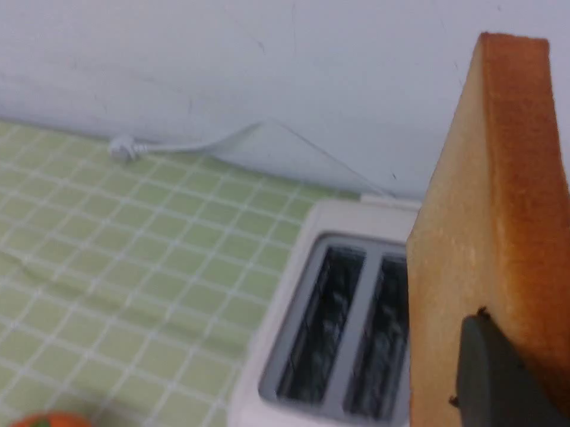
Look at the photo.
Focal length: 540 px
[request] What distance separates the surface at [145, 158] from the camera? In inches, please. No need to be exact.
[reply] 30 inches
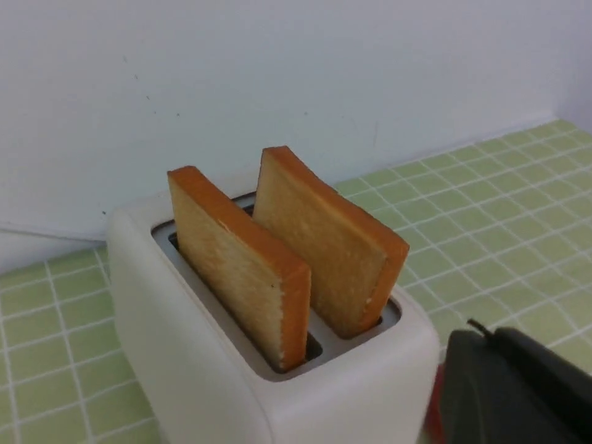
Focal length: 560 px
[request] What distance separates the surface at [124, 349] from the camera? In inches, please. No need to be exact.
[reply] 17 inches
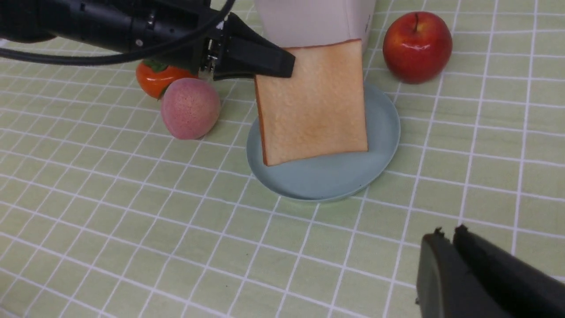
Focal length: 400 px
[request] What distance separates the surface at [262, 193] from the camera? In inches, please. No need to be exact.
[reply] 19 inches
